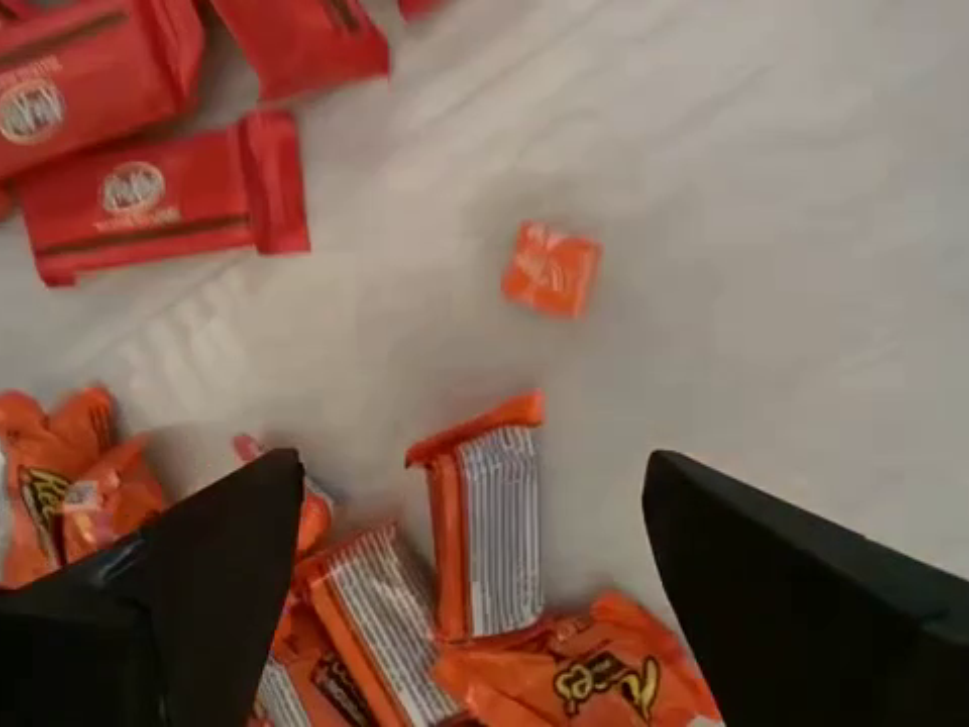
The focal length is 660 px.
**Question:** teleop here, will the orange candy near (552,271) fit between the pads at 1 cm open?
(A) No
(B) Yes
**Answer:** A

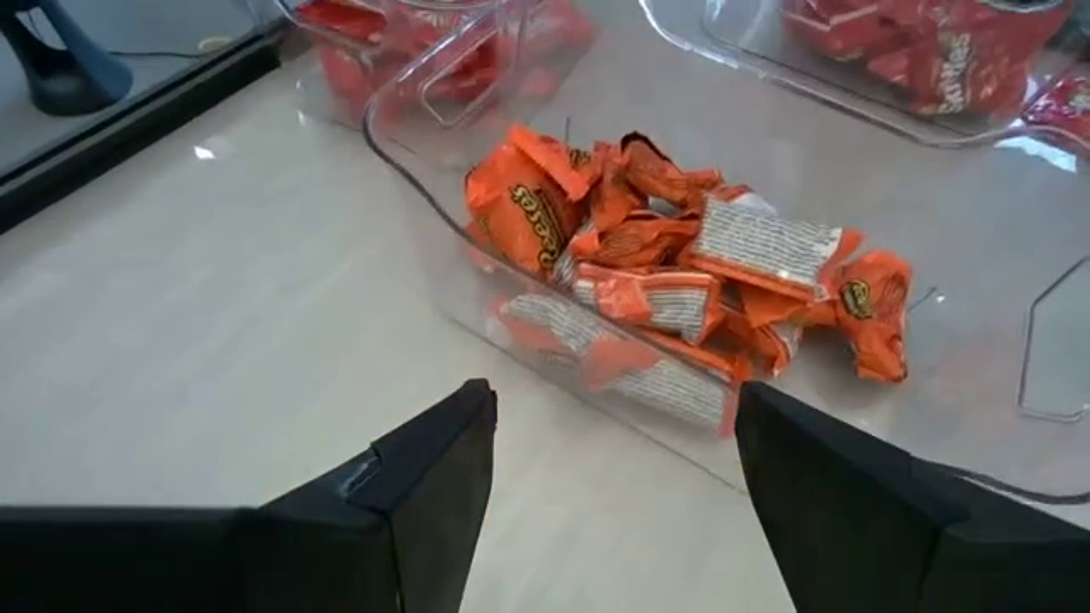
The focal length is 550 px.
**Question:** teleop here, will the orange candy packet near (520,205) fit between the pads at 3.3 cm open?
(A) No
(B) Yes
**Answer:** A

